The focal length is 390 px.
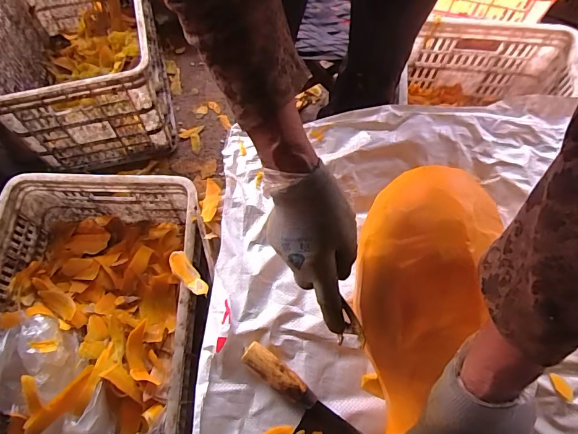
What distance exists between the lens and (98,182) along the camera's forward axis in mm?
689

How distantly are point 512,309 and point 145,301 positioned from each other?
0.629m

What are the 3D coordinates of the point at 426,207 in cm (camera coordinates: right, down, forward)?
(13.5, -0.8, 40.2)

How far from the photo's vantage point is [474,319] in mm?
353

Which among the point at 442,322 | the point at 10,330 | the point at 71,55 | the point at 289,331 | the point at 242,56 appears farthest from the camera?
the point at 71,55

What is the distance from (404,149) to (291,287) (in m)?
0.262

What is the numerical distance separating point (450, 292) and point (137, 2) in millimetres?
862

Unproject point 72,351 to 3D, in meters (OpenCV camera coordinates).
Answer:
(-0.371, 0.230, 0.624)

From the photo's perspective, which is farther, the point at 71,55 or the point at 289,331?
the point at 71,55

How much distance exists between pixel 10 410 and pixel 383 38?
82.4 cm

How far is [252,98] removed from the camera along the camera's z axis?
1.111 ft

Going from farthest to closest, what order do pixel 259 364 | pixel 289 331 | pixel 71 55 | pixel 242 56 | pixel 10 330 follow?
pixel 71 55, pixel 10 330, pixel 289 331, pixel 259 364, pixel 242 56

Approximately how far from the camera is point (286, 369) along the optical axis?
0.447 m

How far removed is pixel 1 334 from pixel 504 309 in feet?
2.340

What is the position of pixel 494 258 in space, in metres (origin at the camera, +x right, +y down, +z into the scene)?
(0.155, 0.033, 0.310)

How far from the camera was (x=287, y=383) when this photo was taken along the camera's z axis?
1.441 ft

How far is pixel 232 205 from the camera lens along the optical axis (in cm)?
56.9

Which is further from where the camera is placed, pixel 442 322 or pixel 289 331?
pixel 289 331

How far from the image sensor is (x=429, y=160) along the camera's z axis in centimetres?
59.3

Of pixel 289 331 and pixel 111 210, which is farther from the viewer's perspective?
pixel 111 210

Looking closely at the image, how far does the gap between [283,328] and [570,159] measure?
34.4cm

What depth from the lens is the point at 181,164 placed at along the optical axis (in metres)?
1.035

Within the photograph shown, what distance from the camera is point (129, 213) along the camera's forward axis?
0.800 m
